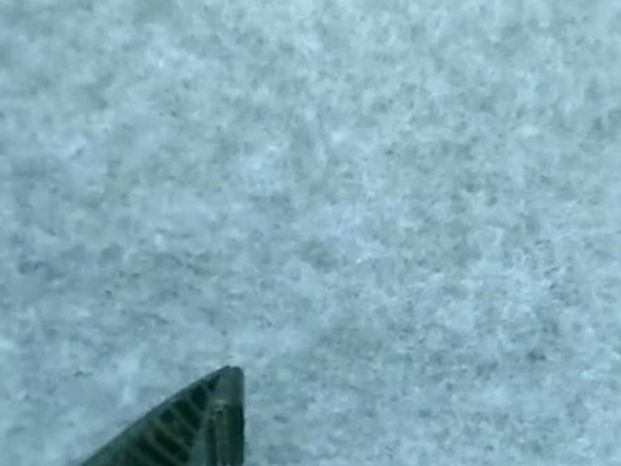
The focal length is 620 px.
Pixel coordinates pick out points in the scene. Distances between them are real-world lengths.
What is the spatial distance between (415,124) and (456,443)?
6.7cm

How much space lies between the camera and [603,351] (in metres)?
0.134

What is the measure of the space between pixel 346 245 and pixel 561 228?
4.8 centimetres

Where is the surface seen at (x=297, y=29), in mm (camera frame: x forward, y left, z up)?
(128, 3, 41)

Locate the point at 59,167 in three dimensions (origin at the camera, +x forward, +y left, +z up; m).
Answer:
(0.116, 0.047, 0.012)

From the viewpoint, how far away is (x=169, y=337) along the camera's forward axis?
0.384 feet

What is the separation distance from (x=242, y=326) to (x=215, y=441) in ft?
0.080

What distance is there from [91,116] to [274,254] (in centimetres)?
4.4

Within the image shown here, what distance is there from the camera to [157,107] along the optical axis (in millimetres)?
121

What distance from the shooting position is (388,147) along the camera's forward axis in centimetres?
13.0

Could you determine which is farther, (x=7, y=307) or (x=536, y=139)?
(x=536, y=139)

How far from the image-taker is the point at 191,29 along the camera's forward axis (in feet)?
0.405

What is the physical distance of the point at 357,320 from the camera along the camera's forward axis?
12.5cm

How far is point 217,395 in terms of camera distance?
10.3 cm

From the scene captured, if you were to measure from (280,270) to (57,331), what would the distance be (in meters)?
0.044

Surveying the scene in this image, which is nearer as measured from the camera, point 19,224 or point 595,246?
point 19,224

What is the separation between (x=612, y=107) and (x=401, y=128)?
1.93 inches

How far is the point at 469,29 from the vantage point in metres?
0.136

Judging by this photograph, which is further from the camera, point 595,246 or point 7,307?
point 595,246

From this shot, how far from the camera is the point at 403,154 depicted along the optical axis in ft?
0.427

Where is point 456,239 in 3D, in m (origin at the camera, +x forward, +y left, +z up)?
(0.131, -0.031, -0.001)
